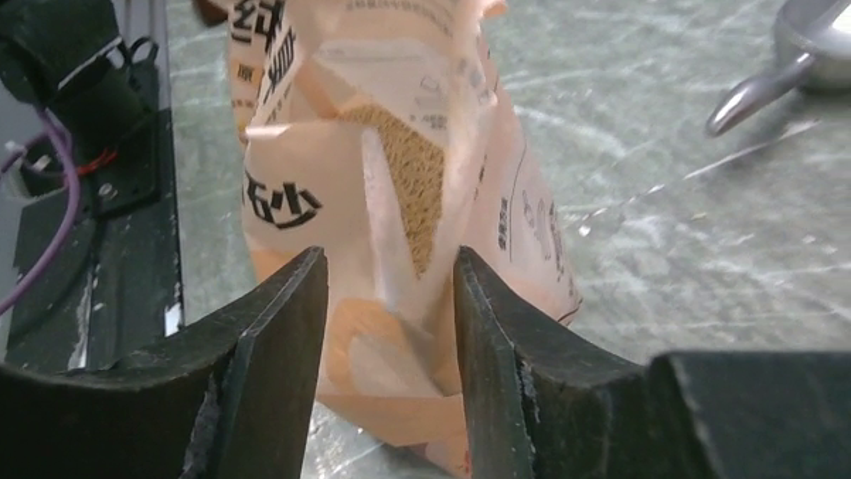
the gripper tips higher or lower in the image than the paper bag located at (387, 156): lower
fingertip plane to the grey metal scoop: 0.25 m
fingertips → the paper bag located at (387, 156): 0.03 m
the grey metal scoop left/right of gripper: right
